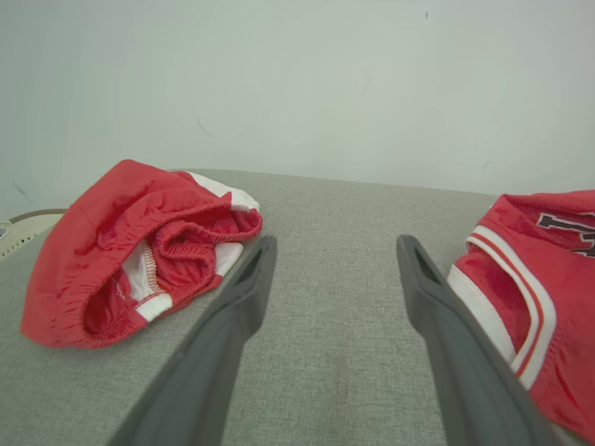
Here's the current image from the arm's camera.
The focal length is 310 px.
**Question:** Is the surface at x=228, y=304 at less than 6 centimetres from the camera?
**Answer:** no

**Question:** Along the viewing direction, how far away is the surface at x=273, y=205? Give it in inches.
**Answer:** 13.2

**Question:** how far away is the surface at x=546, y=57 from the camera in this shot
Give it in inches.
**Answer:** 17.3

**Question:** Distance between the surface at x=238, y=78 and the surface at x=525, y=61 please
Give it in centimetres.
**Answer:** 48.7

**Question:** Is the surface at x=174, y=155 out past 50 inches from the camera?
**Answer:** no

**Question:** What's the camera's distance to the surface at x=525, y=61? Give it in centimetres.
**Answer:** 44.8

